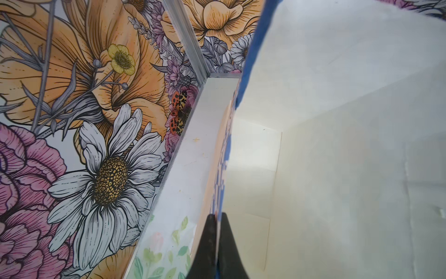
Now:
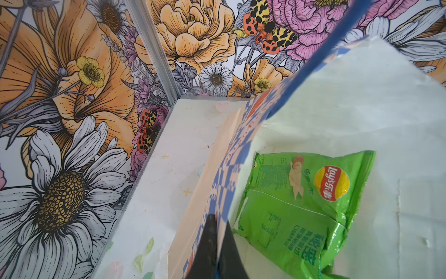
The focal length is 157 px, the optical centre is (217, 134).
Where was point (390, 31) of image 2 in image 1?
out of view
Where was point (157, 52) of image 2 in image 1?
[185, 27]
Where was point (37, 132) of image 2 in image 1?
[84, 123]
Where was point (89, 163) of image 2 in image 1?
[129, 148]
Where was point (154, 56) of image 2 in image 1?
[181, 32]
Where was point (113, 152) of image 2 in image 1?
[149, 136]
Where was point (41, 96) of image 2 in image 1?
[82, 90]
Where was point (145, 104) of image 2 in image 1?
[175, 86]
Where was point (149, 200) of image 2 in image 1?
[182, 181]
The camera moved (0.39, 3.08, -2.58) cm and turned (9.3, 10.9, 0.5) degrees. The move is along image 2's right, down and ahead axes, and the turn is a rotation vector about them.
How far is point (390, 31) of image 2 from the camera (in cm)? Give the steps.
Match in image 1: out of view, so can't triangulate
Depth by eye ≈ 37.5 cm
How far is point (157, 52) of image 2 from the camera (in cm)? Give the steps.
Match in image 1: (185, 27)
Lens distortion: small, but non-square pixels can throw off triangulation
Depth by eye ≈ 53.1 cm
